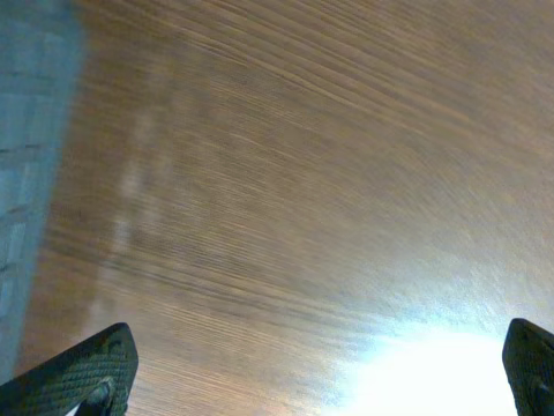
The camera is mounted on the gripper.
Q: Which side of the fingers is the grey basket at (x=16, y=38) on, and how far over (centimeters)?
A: left 13.2 centimeters
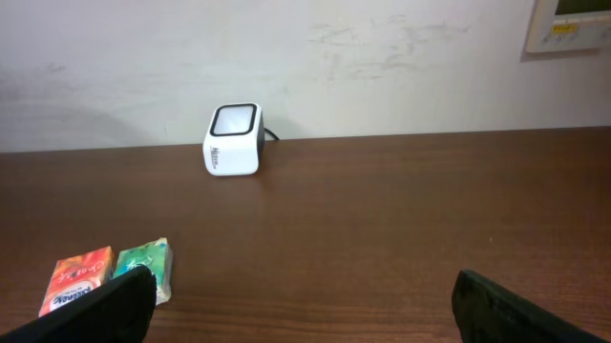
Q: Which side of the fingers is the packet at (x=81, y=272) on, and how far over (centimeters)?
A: left 22.6 centimeters
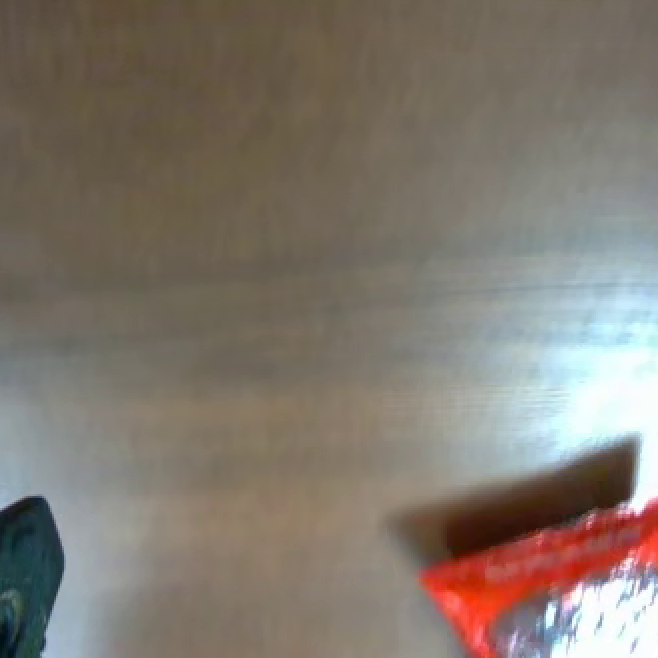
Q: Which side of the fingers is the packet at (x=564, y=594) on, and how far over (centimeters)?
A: right 7.4 centimeters
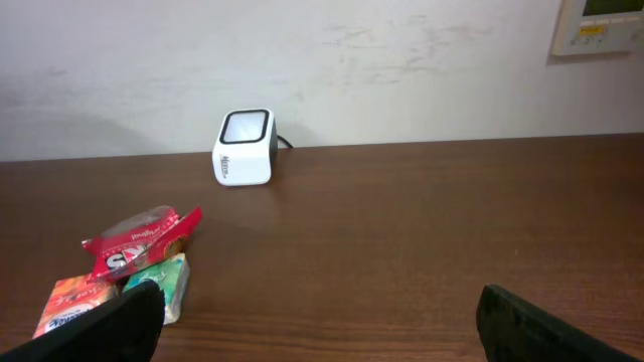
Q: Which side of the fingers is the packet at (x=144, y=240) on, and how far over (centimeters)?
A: left 18.1 centimeters
